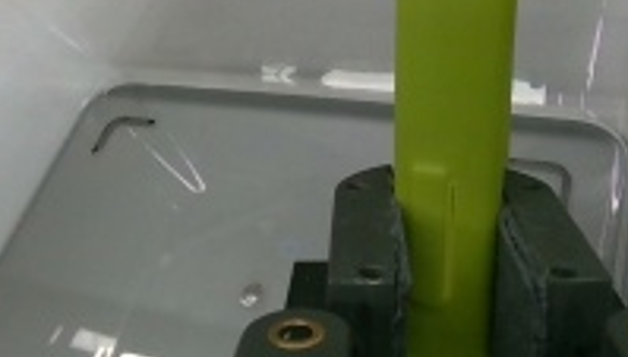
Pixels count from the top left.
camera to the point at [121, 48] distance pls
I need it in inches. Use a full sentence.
Looking through the camera, the point at [121, 48] is about 12.6 in away.
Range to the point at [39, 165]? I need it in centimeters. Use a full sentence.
The point at [39, 165] sits 28.9 cm from the camera.
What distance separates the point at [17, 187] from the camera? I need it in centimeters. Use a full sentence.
In this image, the depth of the point at [17, 187] is roughly 28.1 cm.
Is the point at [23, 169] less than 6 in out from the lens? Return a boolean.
false
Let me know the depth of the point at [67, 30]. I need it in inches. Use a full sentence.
The distance between the lens and the point at [67, 30] is 11.5 in.
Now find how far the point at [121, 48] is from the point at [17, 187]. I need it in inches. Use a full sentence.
The estimated distance from the point at [121, 48] to the point at [17, 187] is 3.1 in.
